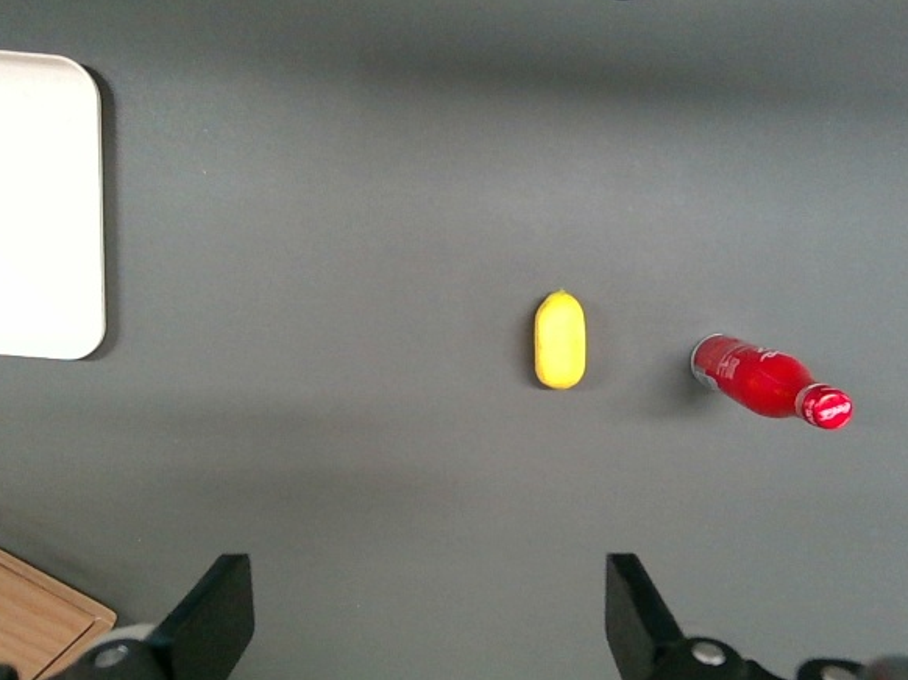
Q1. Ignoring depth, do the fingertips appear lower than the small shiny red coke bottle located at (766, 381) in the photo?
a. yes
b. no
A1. a.

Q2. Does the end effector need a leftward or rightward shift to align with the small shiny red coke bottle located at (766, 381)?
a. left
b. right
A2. b.

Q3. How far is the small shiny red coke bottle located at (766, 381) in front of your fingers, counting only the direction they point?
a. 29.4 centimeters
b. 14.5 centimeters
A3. a.

